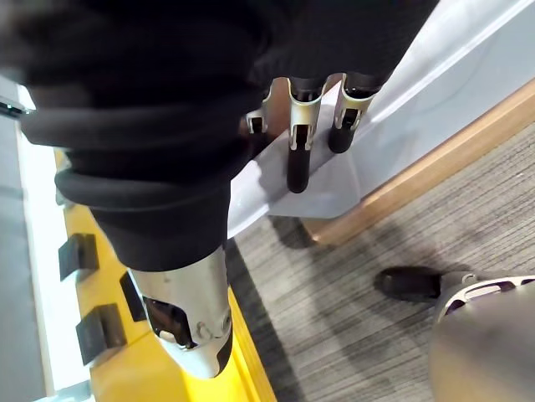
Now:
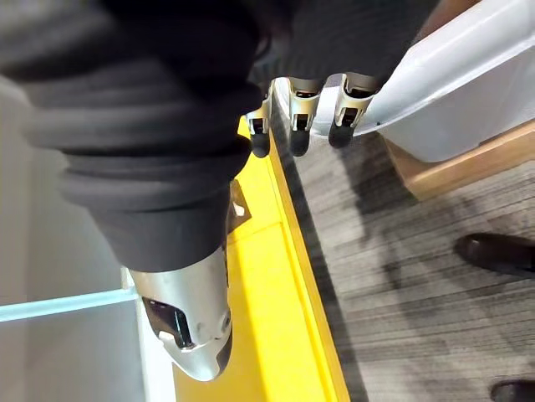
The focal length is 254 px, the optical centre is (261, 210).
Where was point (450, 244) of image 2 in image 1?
[371, 282]
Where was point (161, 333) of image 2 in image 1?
on the gripper
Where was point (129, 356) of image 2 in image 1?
out of view
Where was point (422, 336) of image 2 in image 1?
[369, 378]
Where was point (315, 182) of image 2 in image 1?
[248, 238]
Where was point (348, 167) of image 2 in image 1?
[273, 221]
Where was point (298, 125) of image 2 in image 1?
on the gripper
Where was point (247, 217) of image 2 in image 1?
hidden
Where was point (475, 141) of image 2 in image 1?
[355, 199]
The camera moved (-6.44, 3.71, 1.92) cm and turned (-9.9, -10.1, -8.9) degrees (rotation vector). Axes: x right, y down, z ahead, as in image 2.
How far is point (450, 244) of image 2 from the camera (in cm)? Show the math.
Same point in image 1: (371, 282)
Lens distortion: small
Without the rotation = (371, 282) rotated by (9.9, 10.1, 8.9) degrees = (413, 261)
Parallax in x = 413 − 450 = -37 px
Pixels from centre = 413 − 261 = 152 px
Depth = (focal length × move right − pixels from centre × move ahead) ÷ parallax = (254 × (-6.44) − 152 × 1.92) ÷ (-37) = (-1635.76 − 291.84) ÷ (-37) = -1927.6 ÷ (-37) = 52.1 cm
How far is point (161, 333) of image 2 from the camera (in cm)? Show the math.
Same point in image 1: it moves with the camera, so can't triangulate
Depth ≈ 7.4 cm
